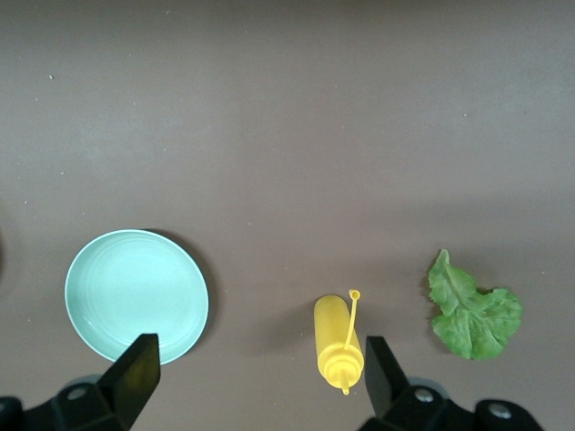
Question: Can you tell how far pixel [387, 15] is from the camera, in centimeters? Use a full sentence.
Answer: Looking through the camera, pixel [387, 15] is about 43.4 cm away.

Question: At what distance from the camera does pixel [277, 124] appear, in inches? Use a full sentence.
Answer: The distance between the lens and pixel [277, 124] is 18.1 in.

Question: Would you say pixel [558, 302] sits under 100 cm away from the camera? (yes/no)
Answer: Yes

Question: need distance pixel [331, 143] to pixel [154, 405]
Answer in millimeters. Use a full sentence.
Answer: The estimated distance from pixel [154, 405] to pixel [331, 143] is 468 mm.

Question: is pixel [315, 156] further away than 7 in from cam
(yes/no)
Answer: Yes

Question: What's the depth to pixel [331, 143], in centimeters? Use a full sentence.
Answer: The estimated depth of pixel [331, 143] from the camera is 46.0 cm.

